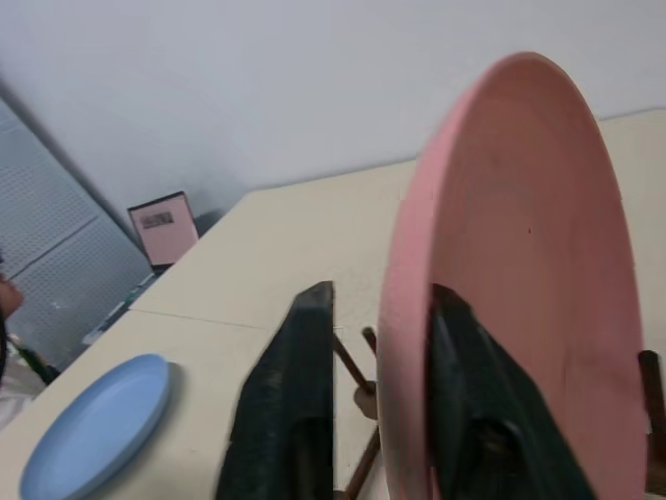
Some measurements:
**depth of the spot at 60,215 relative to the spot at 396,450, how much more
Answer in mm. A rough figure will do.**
About 1122mm.

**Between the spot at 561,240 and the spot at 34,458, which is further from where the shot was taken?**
The spot at 34,458.

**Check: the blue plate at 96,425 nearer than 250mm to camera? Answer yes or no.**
No.

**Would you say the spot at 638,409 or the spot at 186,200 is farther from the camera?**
The spot at 186,200.

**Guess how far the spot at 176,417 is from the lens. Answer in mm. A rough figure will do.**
About 431mm.

